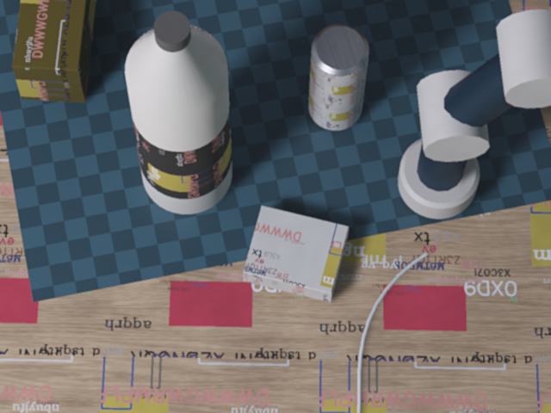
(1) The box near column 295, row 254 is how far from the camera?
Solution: 1.70 meters.
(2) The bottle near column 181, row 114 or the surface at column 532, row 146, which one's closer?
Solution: The bottle near column 181, row 114.
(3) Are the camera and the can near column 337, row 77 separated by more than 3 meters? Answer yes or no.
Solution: No.
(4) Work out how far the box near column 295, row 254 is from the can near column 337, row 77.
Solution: 0.17 meters.
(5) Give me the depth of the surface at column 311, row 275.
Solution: 1.69 meters.
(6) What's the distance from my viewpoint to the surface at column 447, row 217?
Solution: 1.74 meters.
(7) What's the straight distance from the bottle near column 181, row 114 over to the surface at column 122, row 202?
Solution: 0.24 meters.
